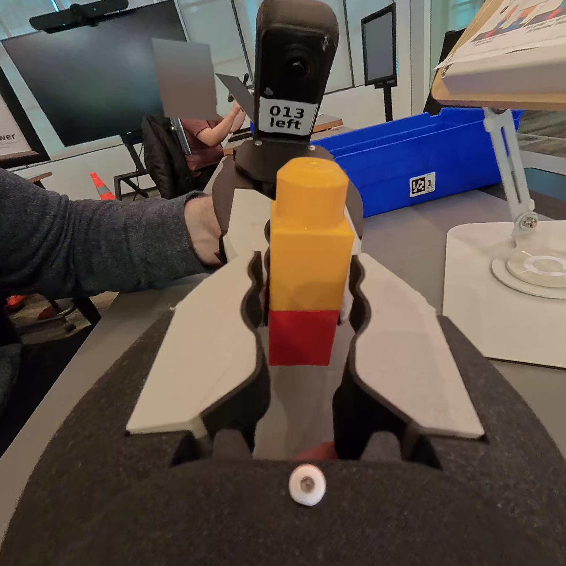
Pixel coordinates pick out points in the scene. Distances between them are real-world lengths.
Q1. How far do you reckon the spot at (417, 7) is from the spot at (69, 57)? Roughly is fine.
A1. 4.3 m.

